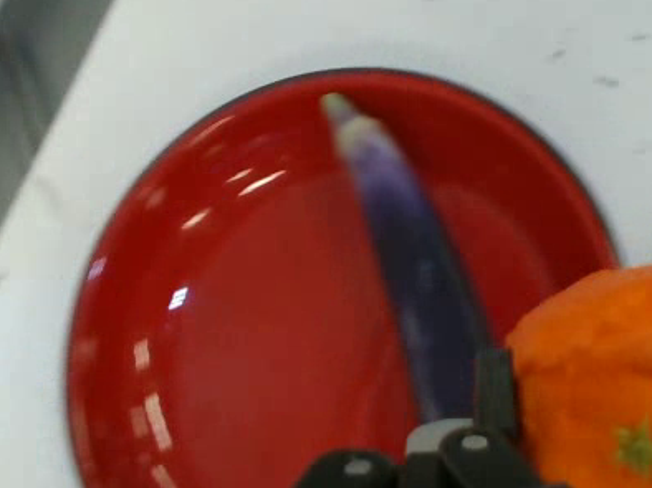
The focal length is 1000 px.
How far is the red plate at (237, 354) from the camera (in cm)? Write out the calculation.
Real size ≈ 23.6 cm
Opposite edges: (84, 483), (497, 109)
Apparent size = √((497 - 84)² + (483 - 109)²) = 557 px
Distance = focal length × real size / apparent size = 1000 × 23.6 / 557 = 42.4 cm
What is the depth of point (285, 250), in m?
0.46
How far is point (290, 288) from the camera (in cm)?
45.1
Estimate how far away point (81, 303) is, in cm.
44.3
